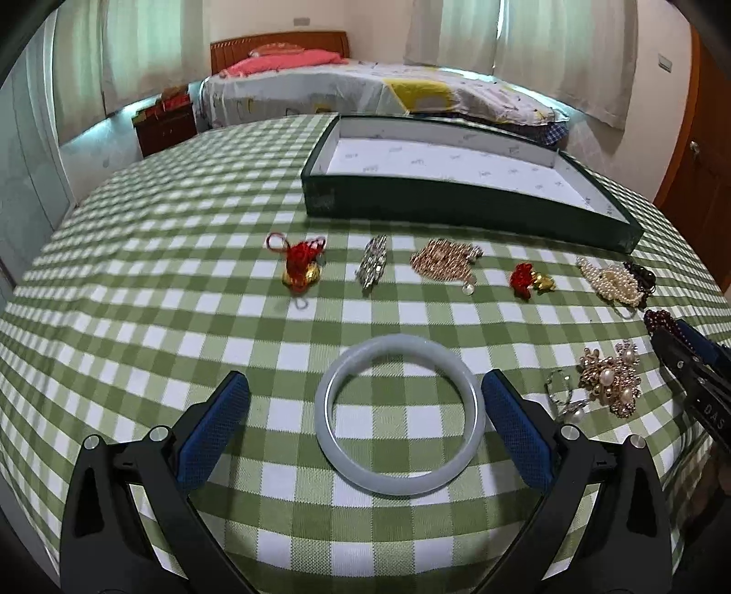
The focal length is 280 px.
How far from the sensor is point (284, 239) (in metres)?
0.18

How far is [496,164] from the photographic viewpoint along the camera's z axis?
0.30 m

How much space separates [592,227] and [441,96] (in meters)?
0.58

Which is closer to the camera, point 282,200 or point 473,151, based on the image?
point 282,200

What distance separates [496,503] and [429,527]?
0.094 ft

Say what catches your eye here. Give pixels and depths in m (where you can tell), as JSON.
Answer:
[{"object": "shallow green box", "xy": [461, 210], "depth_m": 0.189}, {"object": "pale jade bangle", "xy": [399, 418]}, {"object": "red-tassel gold charm", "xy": [299, 262], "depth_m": 0.148}, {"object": "rose-gold chain", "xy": [446, 260]}, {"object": "silver brooch", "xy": [372, 265], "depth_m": 0.163}]

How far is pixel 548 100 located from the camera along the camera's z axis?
44.07 inches

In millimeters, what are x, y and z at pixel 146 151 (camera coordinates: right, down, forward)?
(-1547, -1011, 1338)

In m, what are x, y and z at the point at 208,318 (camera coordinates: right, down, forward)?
(-0.087, 0.013, 0.139)

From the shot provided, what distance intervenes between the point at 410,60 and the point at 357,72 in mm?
1649

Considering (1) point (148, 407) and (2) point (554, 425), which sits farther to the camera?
(1) point (148, 407)

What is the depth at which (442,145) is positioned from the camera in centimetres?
33.2

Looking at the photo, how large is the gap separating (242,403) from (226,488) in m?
0.04

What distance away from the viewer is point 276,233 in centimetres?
19.0

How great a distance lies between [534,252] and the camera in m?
0.19

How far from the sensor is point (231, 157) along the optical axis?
30.6 cm

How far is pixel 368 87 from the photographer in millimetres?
509

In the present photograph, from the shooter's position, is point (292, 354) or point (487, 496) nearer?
point (487, 496)
